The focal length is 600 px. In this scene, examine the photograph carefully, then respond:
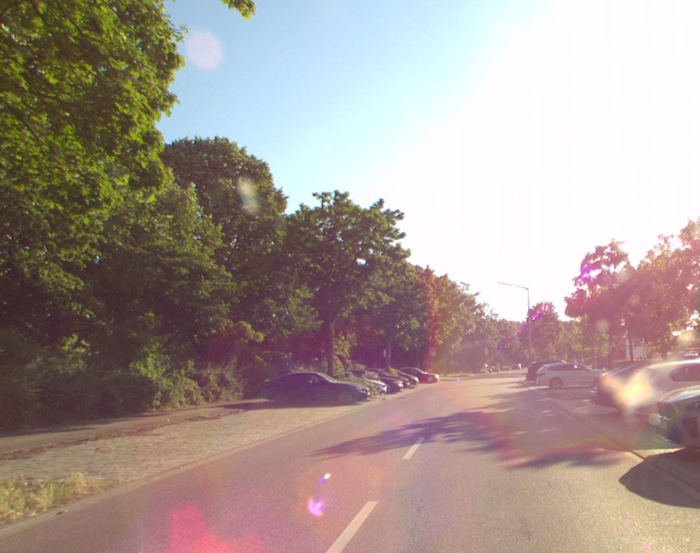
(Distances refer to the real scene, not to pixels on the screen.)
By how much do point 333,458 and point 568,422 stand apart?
23.0 ft

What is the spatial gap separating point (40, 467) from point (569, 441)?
9449 millimetres

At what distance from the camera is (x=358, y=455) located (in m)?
10.4

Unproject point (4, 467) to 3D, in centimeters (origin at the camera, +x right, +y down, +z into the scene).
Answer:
(-584, 337, 1179)

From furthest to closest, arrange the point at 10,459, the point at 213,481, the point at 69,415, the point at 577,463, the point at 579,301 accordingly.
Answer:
the point at 579,301
the point at 69,415
the point at 10,459
the point at 213,481
the point at 577,463

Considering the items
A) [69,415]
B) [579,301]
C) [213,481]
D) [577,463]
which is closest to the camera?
[577,463]

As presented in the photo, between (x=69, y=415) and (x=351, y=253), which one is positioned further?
(x=351, y=253)

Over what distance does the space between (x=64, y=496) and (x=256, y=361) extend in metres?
26.2

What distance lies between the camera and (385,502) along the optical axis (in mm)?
6579

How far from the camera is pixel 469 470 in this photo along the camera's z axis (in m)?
8.16

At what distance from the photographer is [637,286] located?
2230 cm

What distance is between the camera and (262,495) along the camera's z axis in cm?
766

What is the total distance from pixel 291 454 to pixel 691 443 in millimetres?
7015

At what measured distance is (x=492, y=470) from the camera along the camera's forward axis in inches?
319

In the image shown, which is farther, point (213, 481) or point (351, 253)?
point (351, 253)

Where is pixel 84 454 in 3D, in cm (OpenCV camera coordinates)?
(-505, 353, 1300)

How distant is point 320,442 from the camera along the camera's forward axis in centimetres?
1330

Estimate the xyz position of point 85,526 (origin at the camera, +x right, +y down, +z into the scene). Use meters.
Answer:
(-2.74, 2.67, 6.96)

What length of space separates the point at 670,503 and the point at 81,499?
7.31 m

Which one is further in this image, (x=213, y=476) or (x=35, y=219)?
(x=35, y=219)

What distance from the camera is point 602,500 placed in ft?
19.2

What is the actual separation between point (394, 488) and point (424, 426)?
7.80 metres

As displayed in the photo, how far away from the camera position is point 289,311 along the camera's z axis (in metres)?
34.8
